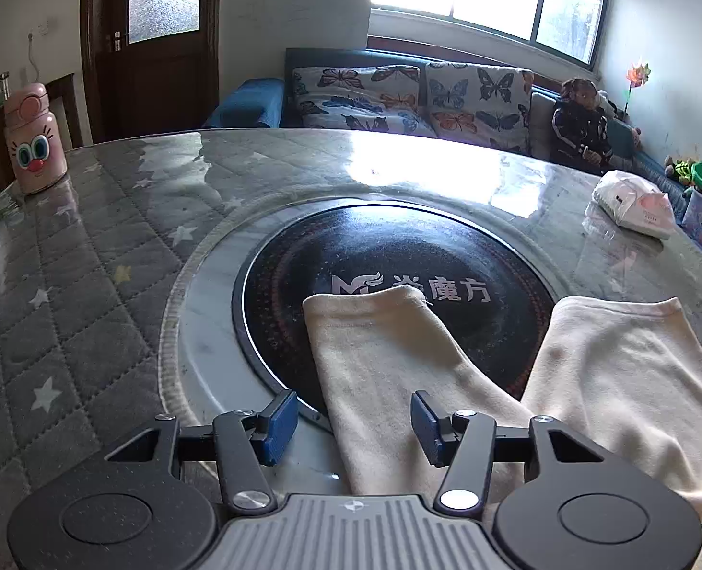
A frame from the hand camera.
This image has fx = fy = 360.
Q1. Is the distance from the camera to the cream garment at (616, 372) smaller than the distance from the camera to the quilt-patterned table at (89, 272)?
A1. yes

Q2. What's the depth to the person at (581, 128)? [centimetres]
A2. 150 cm

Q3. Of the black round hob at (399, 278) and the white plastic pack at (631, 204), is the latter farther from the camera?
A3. yes

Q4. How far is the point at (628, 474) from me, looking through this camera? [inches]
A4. 2 in

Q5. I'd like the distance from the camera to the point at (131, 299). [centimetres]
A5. 21 cm

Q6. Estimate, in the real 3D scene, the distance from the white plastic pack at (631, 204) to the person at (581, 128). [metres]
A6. 1.62 m

